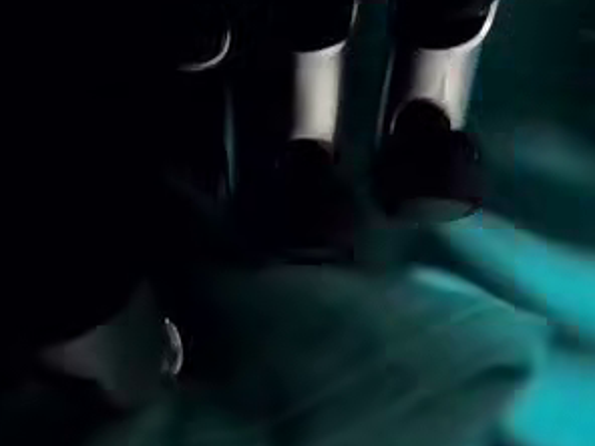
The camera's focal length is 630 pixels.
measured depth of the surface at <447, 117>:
14 centimetres
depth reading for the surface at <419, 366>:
10 centimetres
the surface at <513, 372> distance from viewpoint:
12 centimetres
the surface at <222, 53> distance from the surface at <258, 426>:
8 centimetres
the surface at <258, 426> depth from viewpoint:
14 centimetres
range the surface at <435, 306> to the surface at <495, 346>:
2 centimetres
